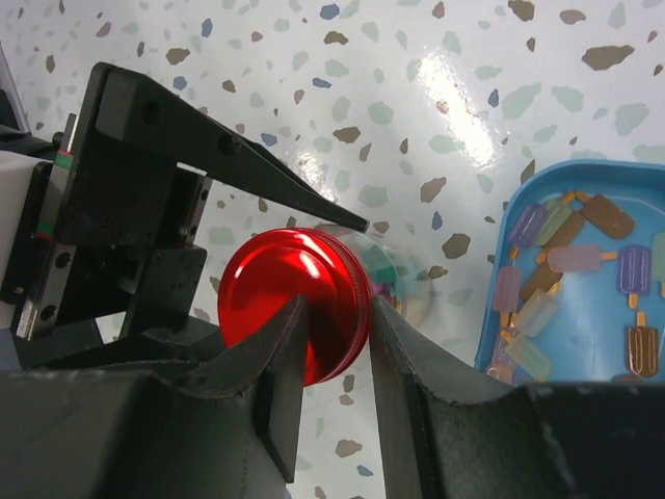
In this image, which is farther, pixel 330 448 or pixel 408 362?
pixel 330 448

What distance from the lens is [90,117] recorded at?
0.127 meters

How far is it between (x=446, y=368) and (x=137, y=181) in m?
0.133

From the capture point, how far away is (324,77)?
0.993ft

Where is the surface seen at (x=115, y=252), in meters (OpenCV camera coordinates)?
(-0.098, -0.002, 0.177)

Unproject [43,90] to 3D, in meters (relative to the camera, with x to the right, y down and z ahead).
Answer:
(-0.312, -0.173, 0.423)

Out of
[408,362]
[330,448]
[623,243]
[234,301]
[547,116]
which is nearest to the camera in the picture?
[408,362]

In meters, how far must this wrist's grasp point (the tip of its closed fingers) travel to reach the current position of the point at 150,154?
0.092

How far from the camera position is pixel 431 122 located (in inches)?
10.73

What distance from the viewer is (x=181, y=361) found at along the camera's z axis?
168 millimetres

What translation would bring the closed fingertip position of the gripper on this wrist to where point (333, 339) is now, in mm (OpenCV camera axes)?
(-1, 13, 3)

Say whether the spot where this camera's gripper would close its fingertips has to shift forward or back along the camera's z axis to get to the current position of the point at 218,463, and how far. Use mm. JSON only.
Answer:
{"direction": "back", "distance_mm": 94}

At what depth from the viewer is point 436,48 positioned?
0.893 feet

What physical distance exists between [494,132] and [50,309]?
25.0 centimetres

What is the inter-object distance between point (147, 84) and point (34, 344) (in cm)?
40.1

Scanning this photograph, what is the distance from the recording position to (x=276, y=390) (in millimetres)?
82

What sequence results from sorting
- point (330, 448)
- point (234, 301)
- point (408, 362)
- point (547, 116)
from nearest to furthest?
point (408, 362), point (234, 301), point (547, 116), point (330, 448)

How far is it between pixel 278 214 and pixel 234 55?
14.0cm

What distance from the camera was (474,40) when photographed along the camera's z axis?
263 mm

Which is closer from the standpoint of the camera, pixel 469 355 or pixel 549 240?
pixel 549 240

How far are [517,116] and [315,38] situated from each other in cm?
16.0

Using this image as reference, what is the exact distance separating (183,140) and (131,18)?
32.8 centimetres

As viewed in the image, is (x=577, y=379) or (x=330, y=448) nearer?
(x=577, y=379)

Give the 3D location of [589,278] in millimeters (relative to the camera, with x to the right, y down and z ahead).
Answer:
(142, 13, 231)

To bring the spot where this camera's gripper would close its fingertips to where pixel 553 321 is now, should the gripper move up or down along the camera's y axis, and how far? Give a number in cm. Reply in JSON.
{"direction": "down", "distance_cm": 2.0}

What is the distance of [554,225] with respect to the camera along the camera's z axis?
232 millimetres

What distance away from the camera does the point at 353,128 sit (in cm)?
29.3
